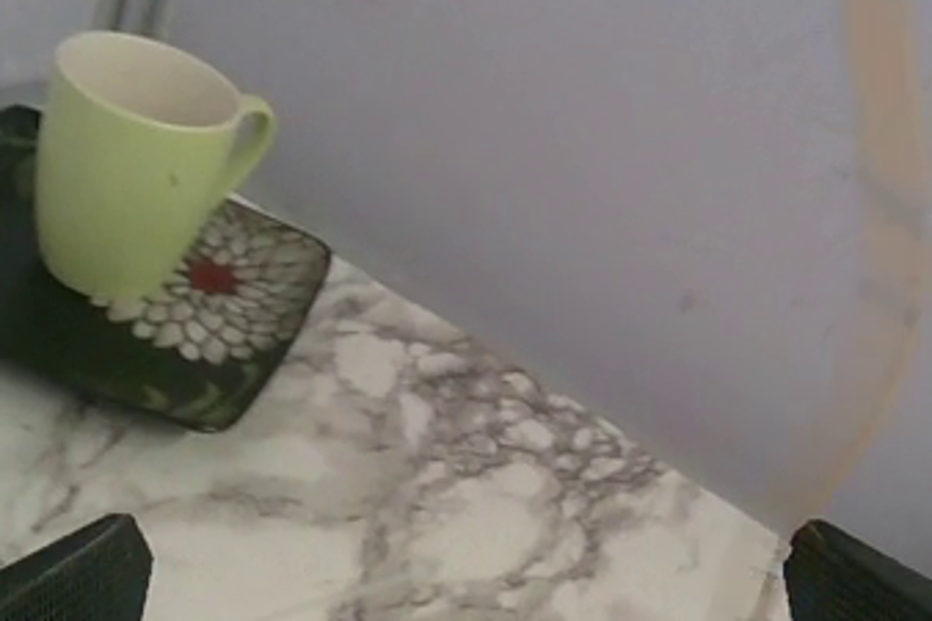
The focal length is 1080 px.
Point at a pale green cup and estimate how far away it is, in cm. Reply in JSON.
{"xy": [153, 139], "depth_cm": 45.1}
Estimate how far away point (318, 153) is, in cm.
73.0
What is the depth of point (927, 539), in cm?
67.8
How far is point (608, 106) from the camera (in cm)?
64.1
